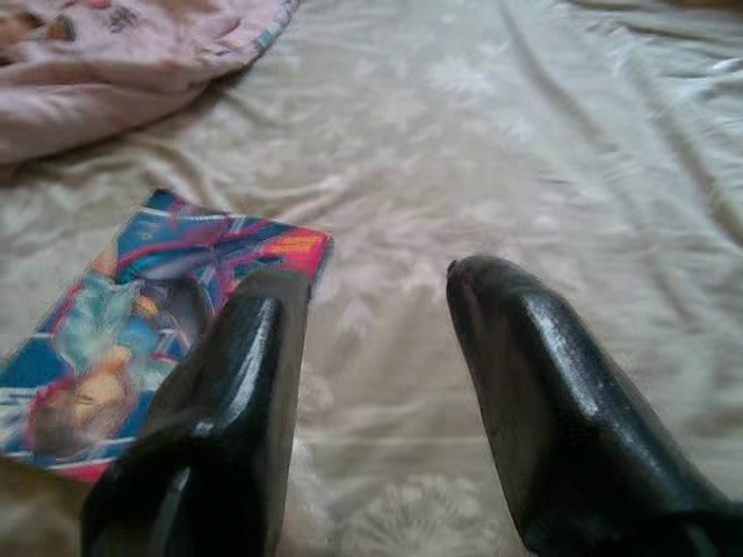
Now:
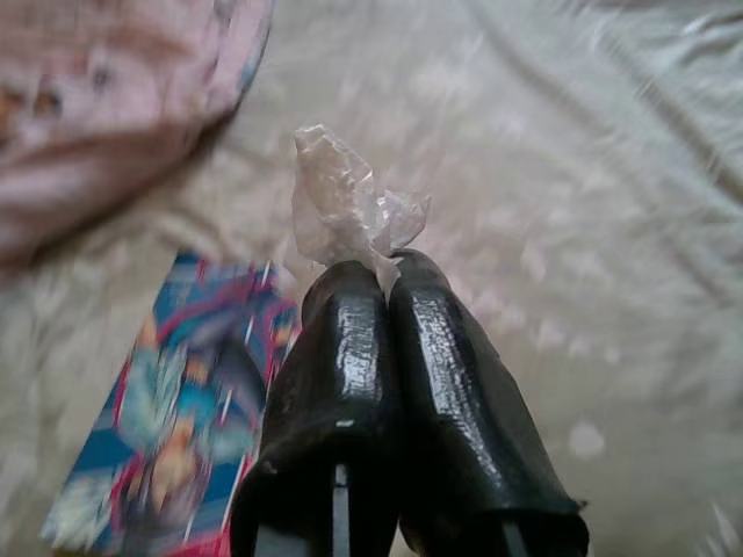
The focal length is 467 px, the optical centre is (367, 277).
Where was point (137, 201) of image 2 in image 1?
[129, 137]
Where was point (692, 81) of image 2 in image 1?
[709, 116]
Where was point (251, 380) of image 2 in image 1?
[198, 322]
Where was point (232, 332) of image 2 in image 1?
[192, 273]
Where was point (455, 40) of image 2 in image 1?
[480, 39]
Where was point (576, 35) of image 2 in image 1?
[602, 54]
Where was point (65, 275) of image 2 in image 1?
[40, 196]
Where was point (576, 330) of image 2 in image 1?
hidden
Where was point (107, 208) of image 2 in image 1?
[97, 138]
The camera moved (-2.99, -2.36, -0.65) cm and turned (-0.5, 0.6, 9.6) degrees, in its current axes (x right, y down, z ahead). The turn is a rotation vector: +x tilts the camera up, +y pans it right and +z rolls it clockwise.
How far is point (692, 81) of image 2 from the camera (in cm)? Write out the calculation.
Match in image 1: (709, 116)
Lens distortion: small
Corrected for the turn = (709, 116) rotated by (0.5, -0.6, -9.6) degrees = (671, 58)
Disparity in y = 58 − 81 = -23 px
Pixels from centre = 58 − 277 = -219 px
Depth = (focal length × move down − pixels from centre × move ahead) / disparity = (467 × (-2.36) − (-219) × (-0.65)) / (-23) = (-1102.12 − 142.35) / (-23) = -1244.47 / (-23) = 54.1 cm
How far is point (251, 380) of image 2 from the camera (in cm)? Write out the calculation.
Match in image 1: (198, 322)
Lens distortion: small
Corrected for the turn = (198, 322) rotated by (0.5, -0.6, -9.6) degrees = (202, 346)
Disparity in x = 202 − 251 = -49 px
Pixels from centre = 202 − 367 = -165 px
Depth = (focal length × move right − pixels from centre × move ahead) / disparity = (467 × (-2.99) − (-165) × (-0.65)) / (-49) = (-1396.33 − 107.25) / (-49) = -1503.58 / (-49) = 30.7 cm
